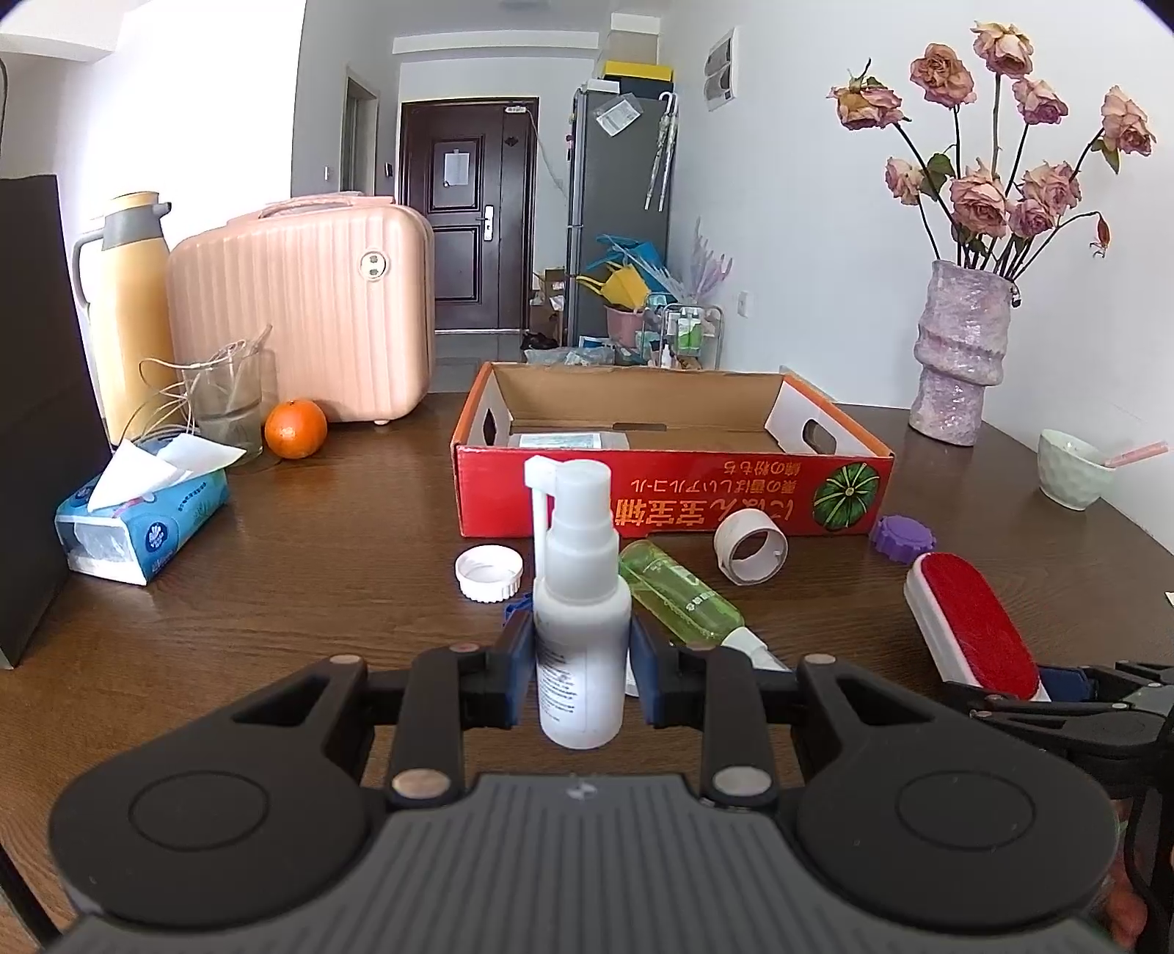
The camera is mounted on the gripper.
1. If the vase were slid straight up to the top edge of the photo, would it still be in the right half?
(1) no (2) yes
2
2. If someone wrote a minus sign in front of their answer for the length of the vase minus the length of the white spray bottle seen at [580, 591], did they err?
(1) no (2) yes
2
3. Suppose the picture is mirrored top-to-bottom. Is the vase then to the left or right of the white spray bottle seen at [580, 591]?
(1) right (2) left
1
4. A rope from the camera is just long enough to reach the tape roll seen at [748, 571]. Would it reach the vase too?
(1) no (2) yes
1
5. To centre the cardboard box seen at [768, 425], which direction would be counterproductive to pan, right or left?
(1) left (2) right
1
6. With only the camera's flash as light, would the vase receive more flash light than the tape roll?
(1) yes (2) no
2
